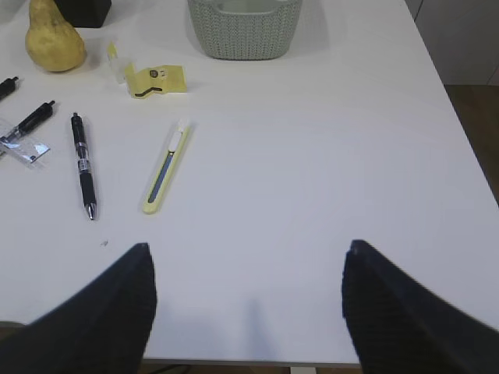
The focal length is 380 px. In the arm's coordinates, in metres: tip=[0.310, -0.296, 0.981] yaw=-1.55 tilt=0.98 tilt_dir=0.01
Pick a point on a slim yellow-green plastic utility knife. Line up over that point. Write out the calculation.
Slim yellow-green plastic utility knife: pixel (172, 155)
Where the gripper would land: (238, 346)
Offset right in the image ≈ -0.071 m
Offset up in the image ≈ 0.193 m
Image right, in the arm's axes = (cos(yaw), sin(yaw)) = (cos(-1.55), sin(-1.55)) = (0.021, -1.000)
Image up, in the arm's axes = (-sin(yaw), cos(yaw)) = (1.000, 0.021)
Move = offset right × image right + offset up × image up = -0.071 × (0.021, -1.000) + 0.193 × (1.000, 0.021) = (0.192, 0.075) m
New position = tip + move = (0.310, -0.296) + (0.192, 0.075) = (0.502, -0.221) m
Length of the move = √(0.192² + 0.075²) = 0.206 m
Lined up to begin with (within 0.02 m)? 0.206 ≥ 0.02, so no
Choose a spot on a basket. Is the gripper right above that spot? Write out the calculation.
Basket: pixel (235, 29)
Where the gripper would land: (238, 346)
Offset right in the image ≈ -0.003 m
Offset up in the image ≈ 0.363 m
Image right, in the arm's axes = (cos(yaw), sin(yaw)) = (cos(-1.55), sin(-1.55)) = (0.021, -1.000)
Image up, in the arm's axes = (-sin(yaw), cos(yaw)) = (1.000, 0.021)
Move = offset right × image right + offset up × image up = -0.003 × (0.021, -1.000) + 0.363 × (1.000, 0.021) = (0.363, 0.011) m
New position = tip + move = (0.310, -0.296) + (0.363, 0.011) = (0.673, -0.285) m
Length of the move = √(0.363² + 0.011²) = 0.363 m
Lined up (within 0.02 m)? 0.363 ≥ 0.02, so no
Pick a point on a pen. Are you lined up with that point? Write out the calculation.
Pen: pixel (76, 124)
Where the gripper would land: (238, 346)
Offset right in the image ≈ -0.179 m
Offset up in the image ≈ 0.233 m
Image right, in the arm's axes = (cos(yaw), sin(yaw)) = (cos(-1.55), sin(-1.55)) = (0.021, -1.000)
Image up, in the arm's axes = (-sin(yaw), cos(yaw)) = (1.000, 0.021)
Move = offset right × image right + offset up × image up = -0.179 × (0.021, -1.000) + 0.233 × (1.000, 0.021) = (0.229, 0.184) m
New position = tip + move = (0.310, -0.296) + (0.229, 0.184) = (0.539, -0.112) m
Length of the move = √(0.229² + 0.184²) = 0.294 m
Lined up (within 0.02 m)? 0.294 ≥ 0.02, so no
